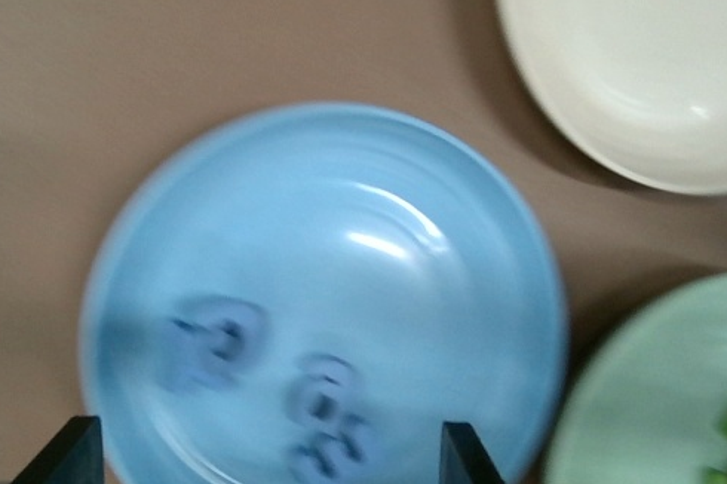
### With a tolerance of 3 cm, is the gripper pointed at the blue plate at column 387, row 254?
no

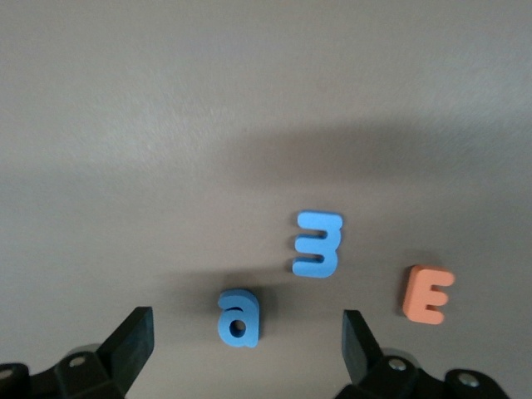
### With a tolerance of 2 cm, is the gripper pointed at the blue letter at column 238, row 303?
yes

